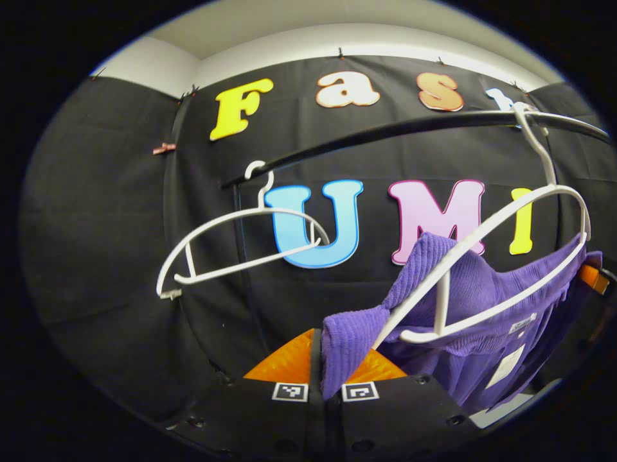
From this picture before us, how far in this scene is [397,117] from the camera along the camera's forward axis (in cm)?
53.4

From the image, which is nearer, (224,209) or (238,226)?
(238,226)

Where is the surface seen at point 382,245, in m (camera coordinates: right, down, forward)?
(0.216, 0.048, 0.575)

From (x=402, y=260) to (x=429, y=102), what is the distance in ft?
2.088

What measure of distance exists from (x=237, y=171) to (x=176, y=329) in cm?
86.1

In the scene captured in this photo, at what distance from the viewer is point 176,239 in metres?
0.775

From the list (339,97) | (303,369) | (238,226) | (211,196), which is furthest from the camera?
(211,196)

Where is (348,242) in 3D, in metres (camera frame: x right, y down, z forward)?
(0.116, 0.040, 0.597)

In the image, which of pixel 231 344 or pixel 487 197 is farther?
pixel 231 344

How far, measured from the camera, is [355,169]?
57.9 centimetres

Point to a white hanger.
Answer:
(491, 237)

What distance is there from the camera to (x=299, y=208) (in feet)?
2.074

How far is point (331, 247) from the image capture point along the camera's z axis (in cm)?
61.3

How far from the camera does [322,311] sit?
2.139 ft

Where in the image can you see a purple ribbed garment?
[478, 301]

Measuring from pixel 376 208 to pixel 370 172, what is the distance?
12.4cm

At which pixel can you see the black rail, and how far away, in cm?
(401, 128), 15.3 cm

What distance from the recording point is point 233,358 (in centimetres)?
80.6

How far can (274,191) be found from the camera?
0.644 m

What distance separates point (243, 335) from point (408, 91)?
1.305 meters
